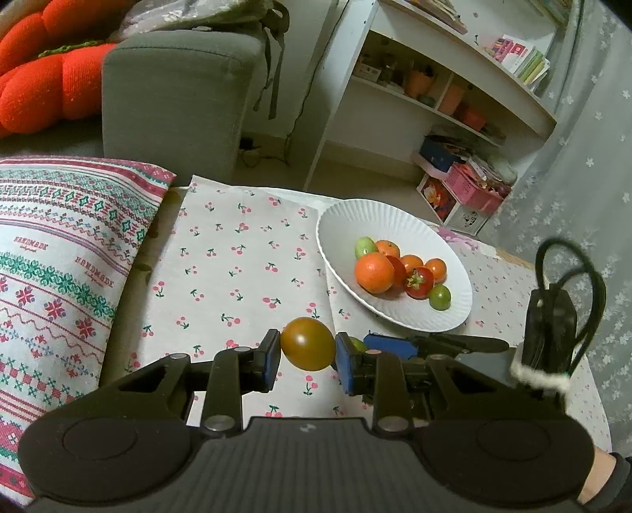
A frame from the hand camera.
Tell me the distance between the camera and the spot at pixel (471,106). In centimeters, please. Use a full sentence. The spot at pixel (471,106) sits 105.6 centimeters from the camera.
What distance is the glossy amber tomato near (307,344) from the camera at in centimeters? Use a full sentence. Along the camera's viewing axis, the glossy amber tomato near (307,344) is 14.0 centimeters out.
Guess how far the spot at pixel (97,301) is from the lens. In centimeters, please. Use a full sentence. The camera sees the spot at pixel (97,301) at a depth of 18.7 centimeters.
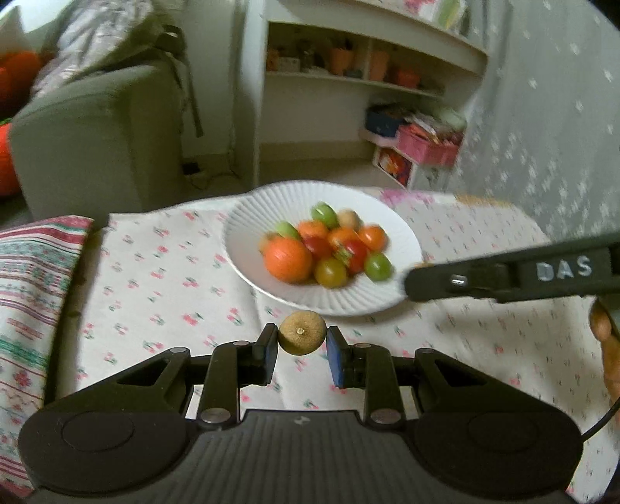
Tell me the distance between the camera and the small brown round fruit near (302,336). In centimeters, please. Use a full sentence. The small brown round fruit near (302,336) sits 14.1 centimeters from the camera.
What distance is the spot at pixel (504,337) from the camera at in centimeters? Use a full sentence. Along the camera's viewing axis, the spot at pixel (504,337) is 27.0 centimeters out.
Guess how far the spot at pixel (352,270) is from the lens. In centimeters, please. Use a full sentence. The camera sees the spot at pixel (352,270) at a depth of 28.2 centimeters.
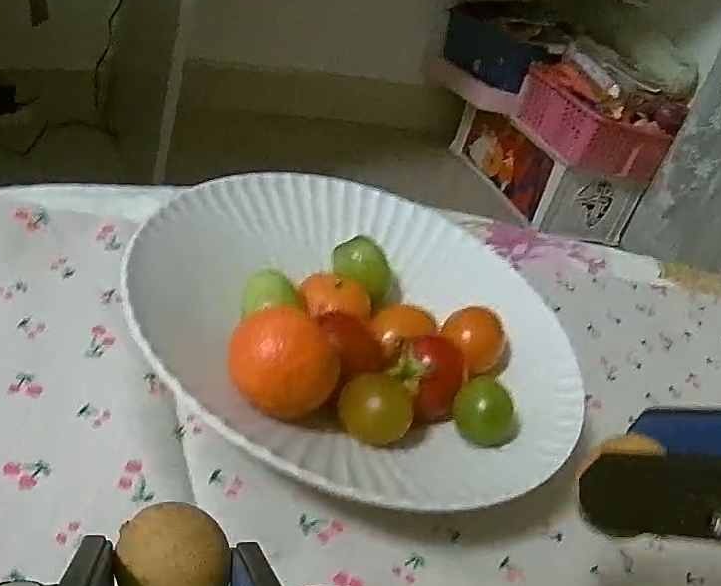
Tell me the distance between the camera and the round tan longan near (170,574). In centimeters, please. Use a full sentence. The round tan longan near (170,574) sits 13.0 centimeters from the camera.
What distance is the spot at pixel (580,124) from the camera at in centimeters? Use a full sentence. Along the camera's viewing axis, the spot at pixel (580,124) is 121.2 centimeters out.
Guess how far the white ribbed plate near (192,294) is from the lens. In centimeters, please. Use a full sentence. The camera sees the white ribbed plate near (192,294) at a depth of 31.0 centimeters.
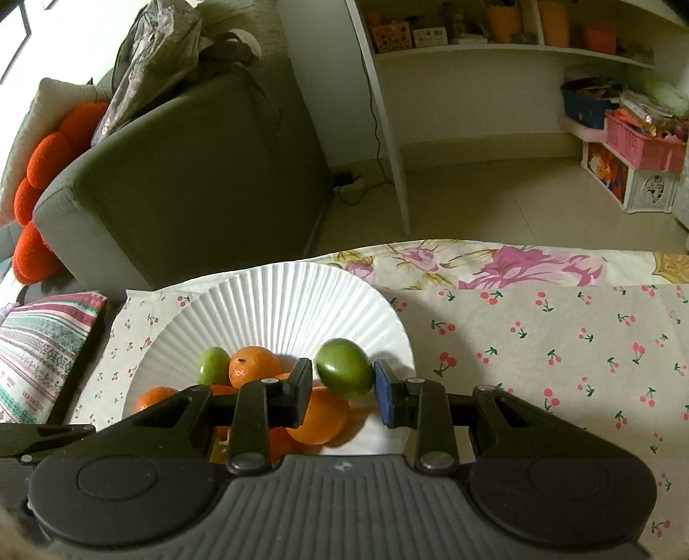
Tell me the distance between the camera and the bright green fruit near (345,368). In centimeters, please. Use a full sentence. The bright green fruit near (345,368) sits 13.4 centimeters from the camera.
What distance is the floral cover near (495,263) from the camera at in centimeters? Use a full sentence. Along the camera's viewing axis, the floral cover near (495,263) is 24.5 centimeters out.
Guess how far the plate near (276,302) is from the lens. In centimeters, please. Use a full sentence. The camera sees the plate near (276,302) at a depth of 23.9 centimeters.
